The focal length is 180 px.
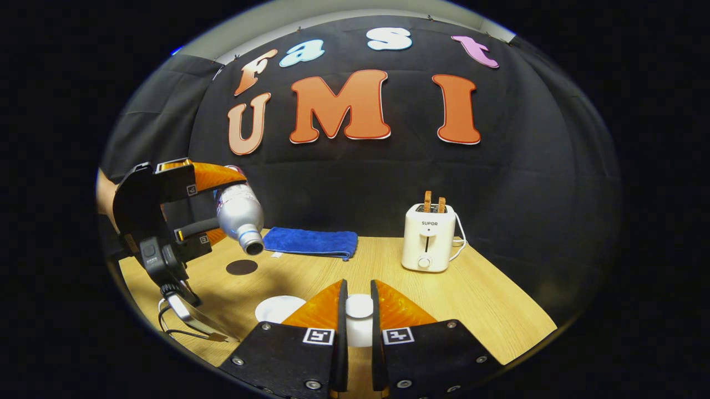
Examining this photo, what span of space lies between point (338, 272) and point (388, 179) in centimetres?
37.3

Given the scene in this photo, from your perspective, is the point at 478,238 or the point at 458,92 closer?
the point at 458,92

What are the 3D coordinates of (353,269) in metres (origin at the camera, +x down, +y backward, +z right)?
(0.201, -0.451, -0.006)

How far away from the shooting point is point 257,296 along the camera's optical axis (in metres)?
0.30

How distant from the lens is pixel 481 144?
0.46 metres

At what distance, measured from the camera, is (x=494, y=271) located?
33.2cm

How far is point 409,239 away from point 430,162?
0.999ft

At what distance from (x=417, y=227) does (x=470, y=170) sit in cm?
32.7

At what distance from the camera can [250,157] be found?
670 mm

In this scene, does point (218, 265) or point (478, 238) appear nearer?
point (218, 265)

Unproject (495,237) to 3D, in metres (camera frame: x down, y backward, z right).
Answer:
(0.147, -0.524, 0.547)

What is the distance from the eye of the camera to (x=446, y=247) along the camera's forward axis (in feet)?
1.22

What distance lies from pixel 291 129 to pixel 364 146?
0.30m

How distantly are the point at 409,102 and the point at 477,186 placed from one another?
402 mm

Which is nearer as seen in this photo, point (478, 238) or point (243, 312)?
point (243, 312)

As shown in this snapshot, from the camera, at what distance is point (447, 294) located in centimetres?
29.7

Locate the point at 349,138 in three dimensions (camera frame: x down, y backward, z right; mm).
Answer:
(-259, -572, -22)

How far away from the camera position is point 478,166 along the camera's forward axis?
48.8 cm

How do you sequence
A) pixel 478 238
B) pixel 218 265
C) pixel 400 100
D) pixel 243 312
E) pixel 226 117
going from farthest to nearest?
pixel 226 117, pixel 478 238, pixel 400 100, pixel 218 265, pixel 243 312

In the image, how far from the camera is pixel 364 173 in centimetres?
59.9

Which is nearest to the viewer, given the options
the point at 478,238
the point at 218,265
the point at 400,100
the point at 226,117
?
the point at 218,265

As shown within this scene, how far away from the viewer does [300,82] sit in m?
0.53

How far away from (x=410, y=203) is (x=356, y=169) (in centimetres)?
23.1
